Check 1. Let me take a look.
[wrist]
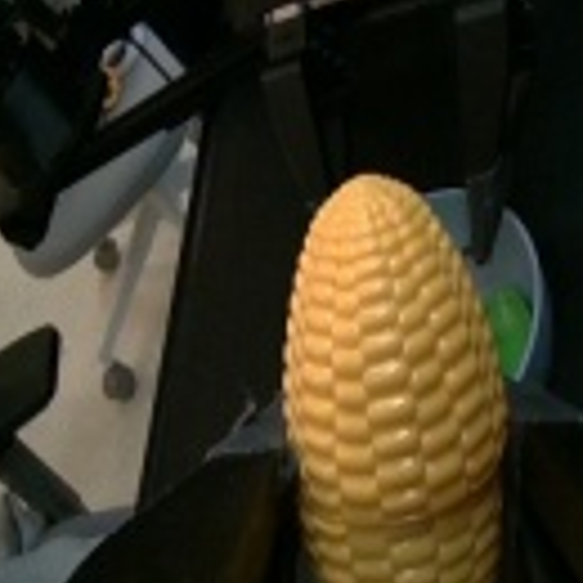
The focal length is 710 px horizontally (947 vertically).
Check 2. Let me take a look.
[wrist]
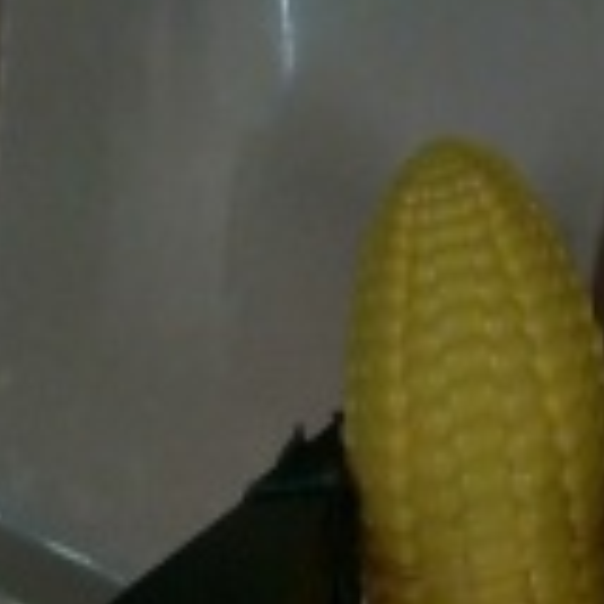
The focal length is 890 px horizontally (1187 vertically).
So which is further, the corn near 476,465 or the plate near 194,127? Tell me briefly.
That would be the plate.
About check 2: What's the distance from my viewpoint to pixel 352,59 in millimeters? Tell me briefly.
Pixel 352,59 sits about 179 millimetres away.
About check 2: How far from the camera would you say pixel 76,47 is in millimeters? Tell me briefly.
I'd estimate 195 millimetres.
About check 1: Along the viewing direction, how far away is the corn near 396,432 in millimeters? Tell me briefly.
It's roughly 105 millimetres from the lens.
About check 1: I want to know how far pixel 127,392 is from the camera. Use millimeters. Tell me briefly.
It's roughly 1803 millimetres from the lens.
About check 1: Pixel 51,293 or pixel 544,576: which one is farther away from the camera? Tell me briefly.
Pixel 51,293, it's more distant.
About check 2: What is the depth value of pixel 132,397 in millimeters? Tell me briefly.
Estimated at 201 millimetres.
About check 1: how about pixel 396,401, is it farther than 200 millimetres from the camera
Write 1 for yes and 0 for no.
0
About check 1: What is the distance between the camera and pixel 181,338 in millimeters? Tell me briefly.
I'd estimate 554 millimetres.
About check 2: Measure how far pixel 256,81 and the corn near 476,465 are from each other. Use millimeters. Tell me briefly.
Looks like 97 millimetres.
